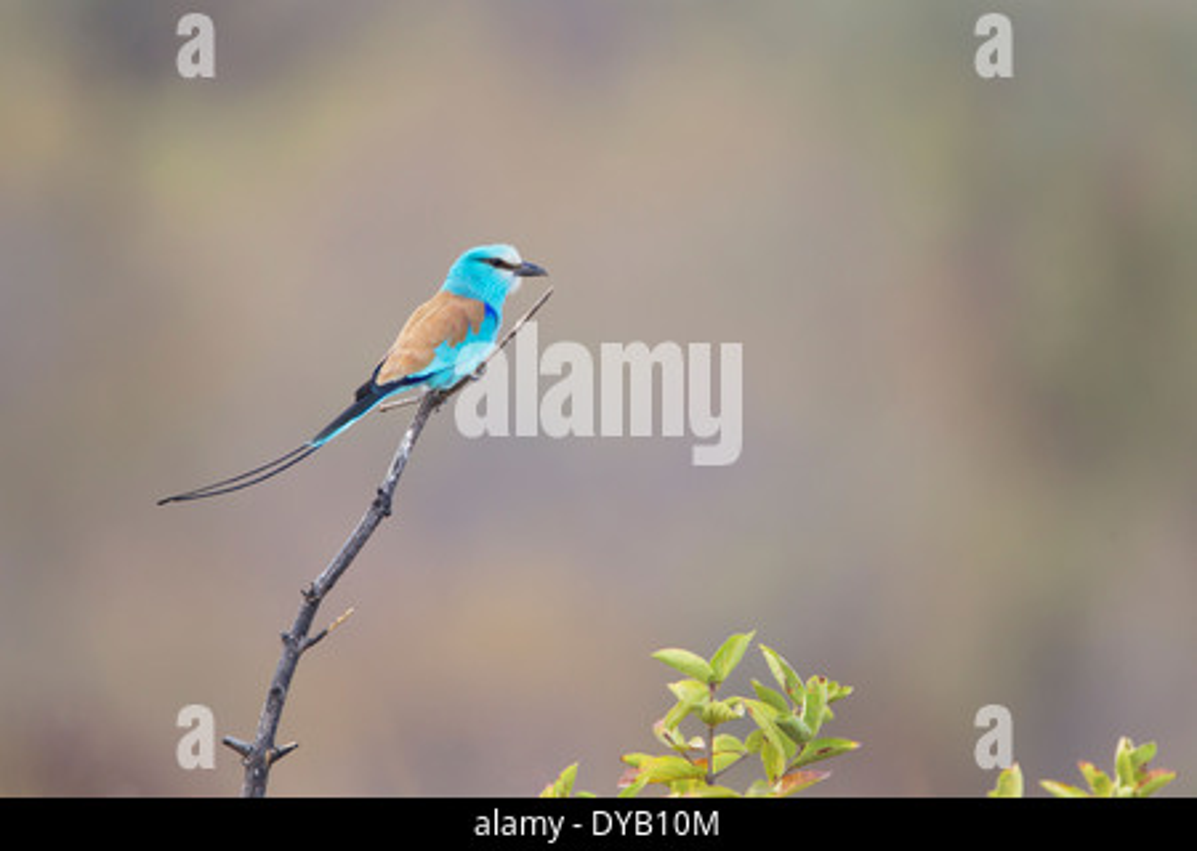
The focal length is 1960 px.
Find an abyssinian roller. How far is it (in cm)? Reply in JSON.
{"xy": [418, 352], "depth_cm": 179.2}
